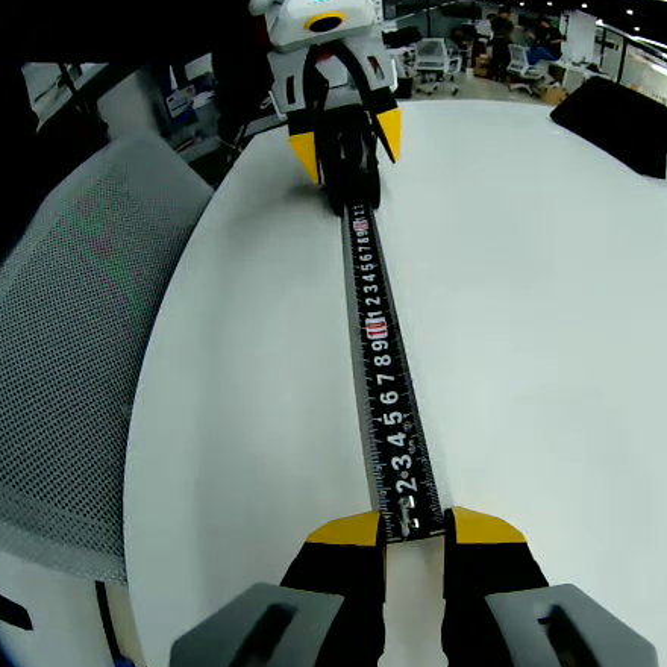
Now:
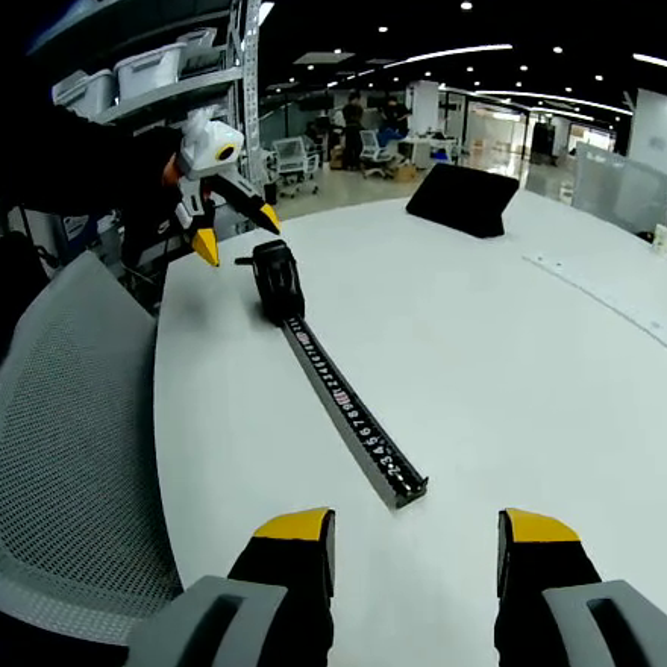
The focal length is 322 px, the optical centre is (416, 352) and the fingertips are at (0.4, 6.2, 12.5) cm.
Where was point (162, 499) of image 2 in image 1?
[131, 419]
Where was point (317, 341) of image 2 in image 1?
[377, 235]
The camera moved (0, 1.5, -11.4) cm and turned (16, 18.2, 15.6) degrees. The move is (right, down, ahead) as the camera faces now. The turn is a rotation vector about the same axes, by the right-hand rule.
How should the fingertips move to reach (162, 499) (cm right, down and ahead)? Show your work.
In image 1: (131, 419)
Lens distortion: too large to triangulate
Depth by eye ≈ 17.3 cm
Right of the camera ≈ -19.8 cm
Down from the camera ≈ 11.5 cm
Offset = (right, down, depth) − fingertips = (-19.8, 11.5, 17.3) − (0.4, 6.2, 12.5) = (-20.2, 5.3, 4.8) cm
Between the fingers? no
